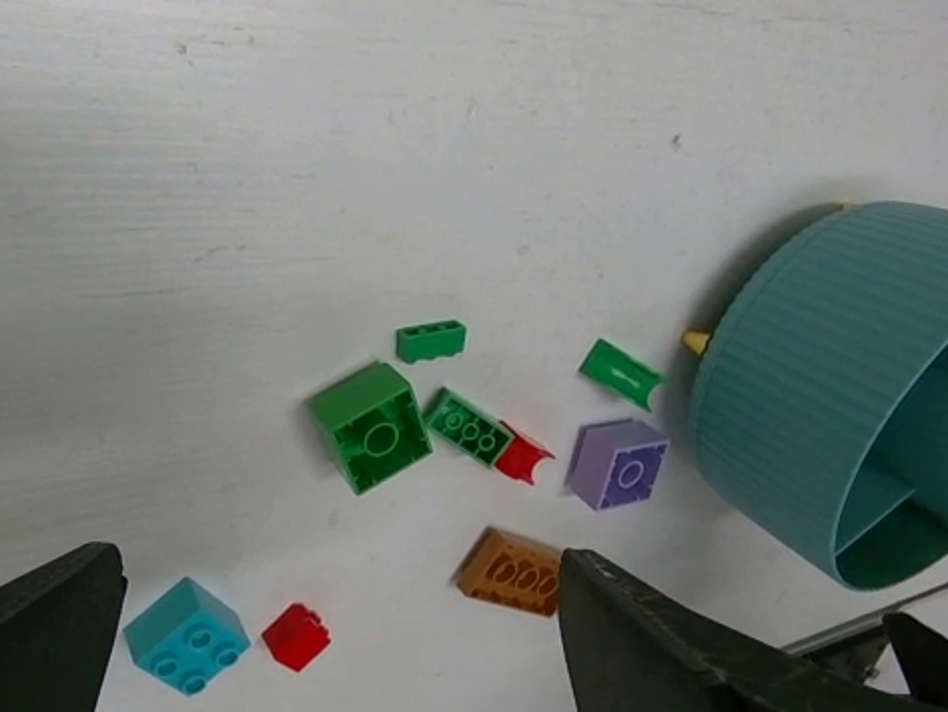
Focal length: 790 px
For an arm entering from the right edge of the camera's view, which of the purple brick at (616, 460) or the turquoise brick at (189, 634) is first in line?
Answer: The purple brick.
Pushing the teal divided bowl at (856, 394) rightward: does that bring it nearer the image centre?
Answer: No.
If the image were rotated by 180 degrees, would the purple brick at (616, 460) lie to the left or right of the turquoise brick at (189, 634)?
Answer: Left.
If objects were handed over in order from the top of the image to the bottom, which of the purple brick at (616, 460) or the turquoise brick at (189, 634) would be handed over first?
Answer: The purple brick.
